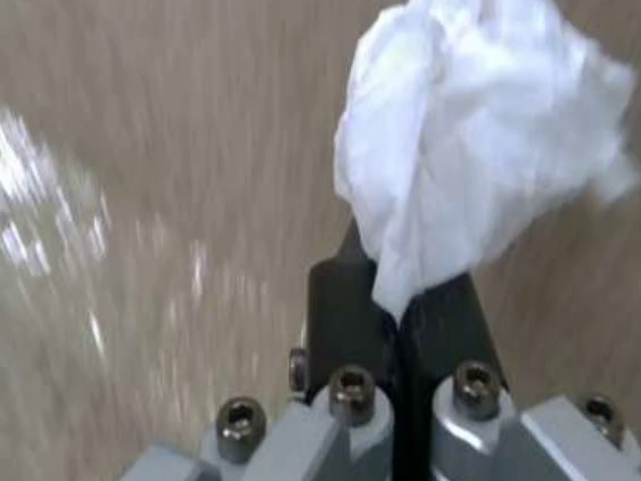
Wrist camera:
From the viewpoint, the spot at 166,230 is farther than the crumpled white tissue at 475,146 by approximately 52 mm.
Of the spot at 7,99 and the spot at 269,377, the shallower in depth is the spot at 269,377.
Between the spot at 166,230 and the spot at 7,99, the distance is 68 mm.
